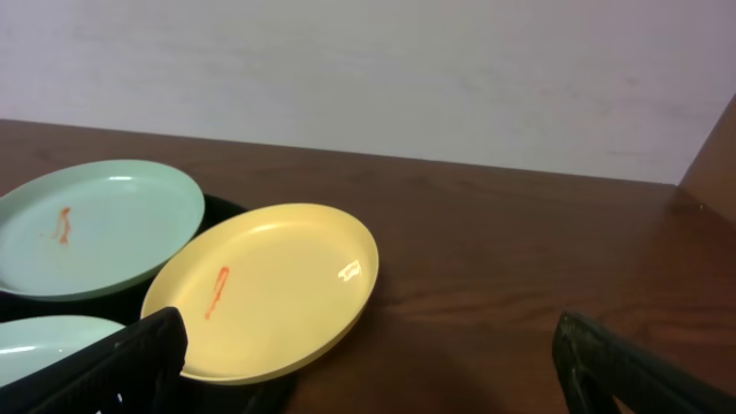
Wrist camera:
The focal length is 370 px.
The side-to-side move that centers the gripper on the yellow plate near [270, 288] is 8 centimeters to the left.
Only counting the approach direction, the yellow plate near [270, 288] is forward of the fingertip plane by 19 centimeters.
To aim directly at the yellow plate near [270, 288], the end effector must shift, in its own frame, down.
